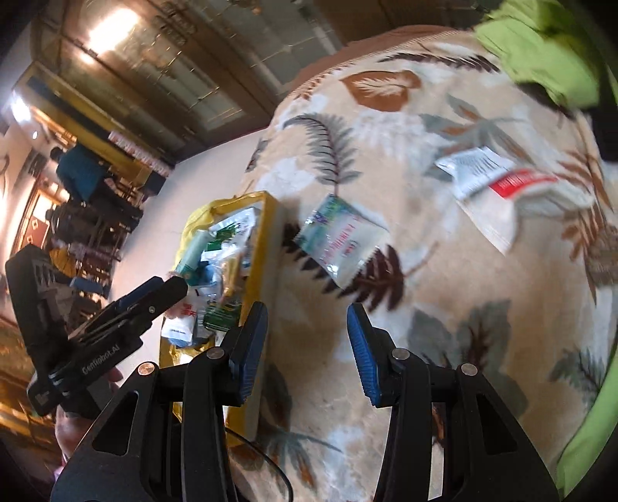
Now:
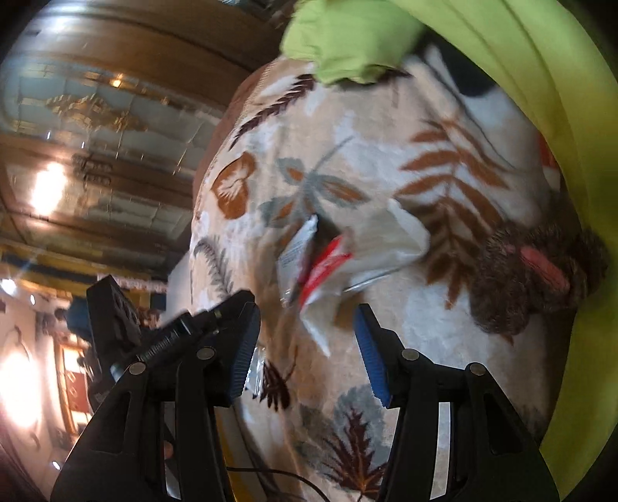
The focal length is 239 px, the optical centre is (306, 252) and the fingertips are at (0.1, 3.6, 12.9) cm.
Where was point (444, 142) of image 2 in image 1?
[586, 166]
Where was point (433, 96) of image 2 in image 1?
[588, 140]
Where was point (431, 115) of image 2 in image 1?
[580, 148]
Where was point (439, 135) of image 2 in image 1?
[584, 161]
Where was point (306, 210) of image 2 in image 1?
[479, 140]
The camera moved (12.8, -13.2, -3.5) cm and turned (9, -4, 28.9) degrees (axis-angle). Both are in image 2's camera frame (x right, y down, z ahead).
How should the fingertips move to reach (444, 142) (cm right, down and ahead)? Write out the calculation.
Same point in image 1: (586, 166)
Lens distortion: too large to triangulate
Estimated depth ≈ 13.9 cm
Right of the camera ≈ 10.0 cm
Down from the camera ≈ -8.0 cm
Offset = (right, down, depth) - fingertips = (10.0, -8.0, 13.9) - (0.1, 3.6, 12.9) = (9.9, -11.6, 1.0) cm
Between the fingers? no
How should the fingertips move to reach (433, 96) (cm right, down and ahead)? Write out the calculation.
Same point in image 1: (588, 140)
Lens distortion: too large to triangulate
Estimated depth ≈ 13.1 cm
Right of the camera ≈ 9.5 cm
Down from the camera ≈ -11.6 cm
Offset = (right, down, depth) - fingertips = (9.5, -11.6, 13.1) - (0.1, 3.6, 12.9) = (9.4, -15.2, 0.2) cm
Between the fingers? no
